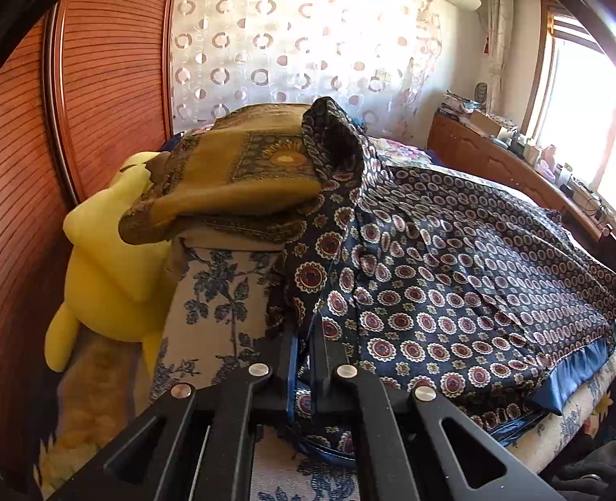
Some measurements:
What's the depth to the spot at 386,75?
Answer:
156.2 cm.
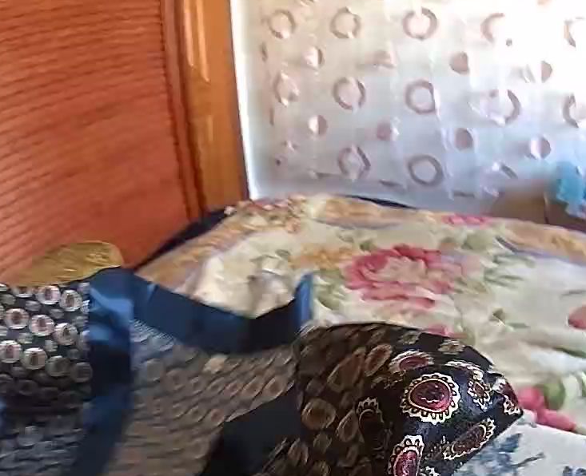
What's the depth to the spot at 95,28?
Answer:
107.8 cm.
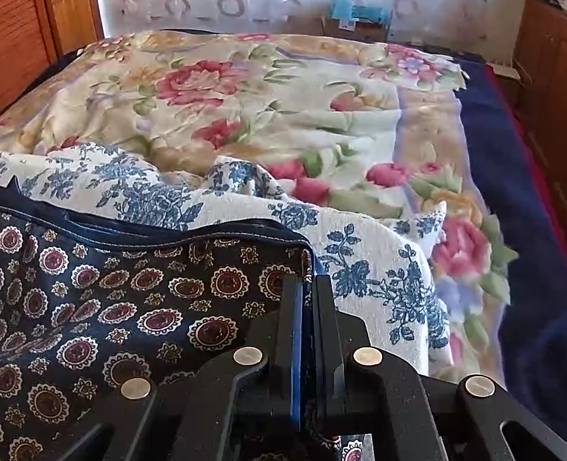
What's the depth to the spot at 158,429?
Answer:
6.7 cm.
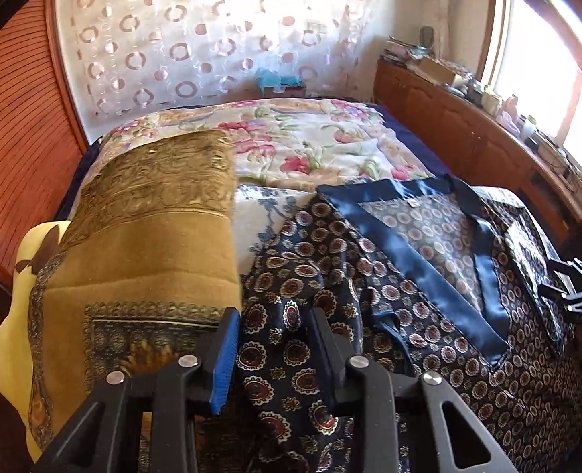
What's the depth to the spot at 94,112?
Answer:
120.1 cm.
